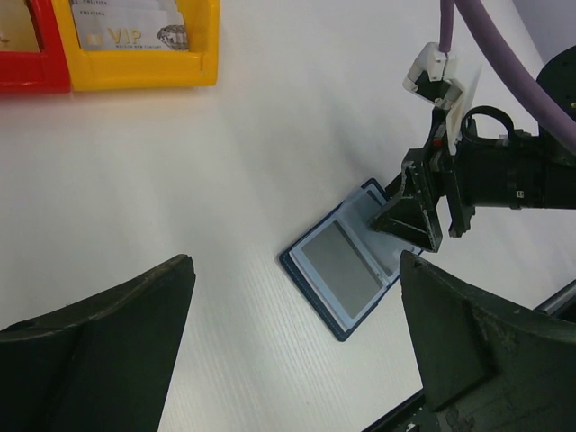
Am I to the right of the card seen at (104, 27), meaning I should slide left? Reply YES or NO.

YES

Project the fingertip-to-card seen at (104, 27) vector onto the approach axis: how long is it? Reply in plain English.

Roughly 0.238m ahead of the tips.

